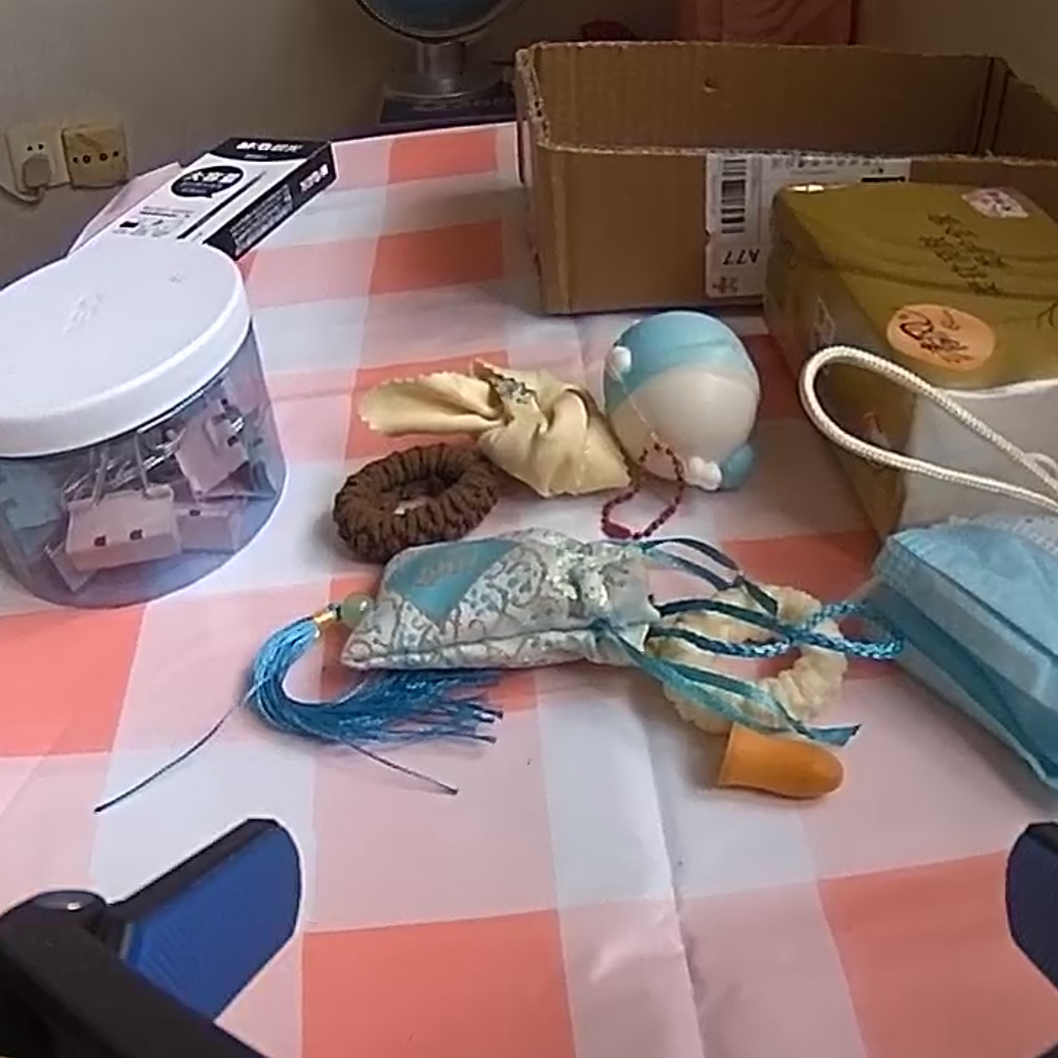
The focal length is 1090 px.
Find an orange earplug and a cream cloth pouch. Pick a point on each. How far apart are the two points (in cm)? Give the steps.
Orange earplug: pixel (780, 765), depth ≈ 23.9 cm
Cream cloth pouch: pixel (520, 435), depth ≈ 30.9 cm
Gap across the image ≈ 10.6 cm
Depth gap = 30.9 − 23.9 = 7.0 cm
Distance = √(gap across the image² + depth gap²) = √(10.6² + 7.0²) = 12.7 cm
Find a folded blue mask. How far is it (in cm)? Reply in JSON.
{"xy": [1047, 660], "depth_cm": 23.9}
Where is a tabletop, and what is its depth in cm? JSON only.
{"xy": [608, 996], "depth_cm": 20.6}
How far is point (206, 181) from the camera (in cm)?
47.0
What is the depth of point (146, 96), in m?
1.195
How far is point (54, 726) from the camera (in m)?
0.257
